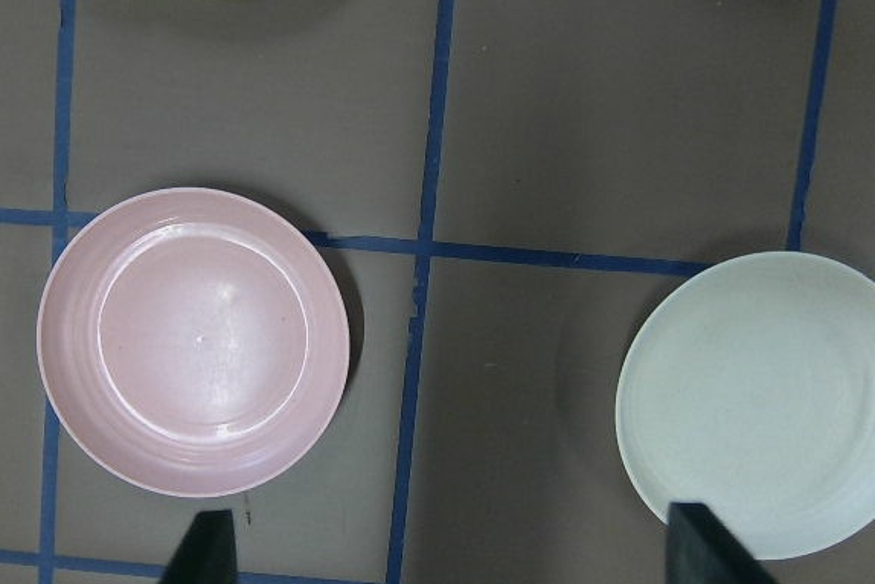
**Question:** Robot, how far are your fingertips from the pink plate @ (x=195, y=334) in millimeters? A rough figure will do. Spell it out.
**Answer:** three hundred forty-nine millimetres

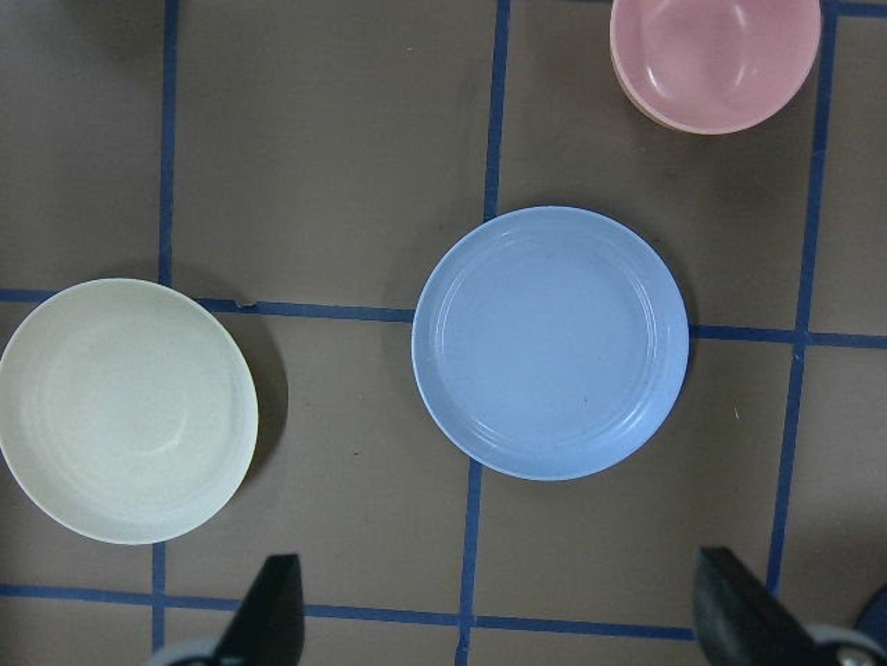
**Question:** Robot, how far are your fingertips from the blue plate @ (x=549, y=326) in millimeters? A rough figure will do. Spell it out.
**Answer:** three hundred thirty-nine millimetres

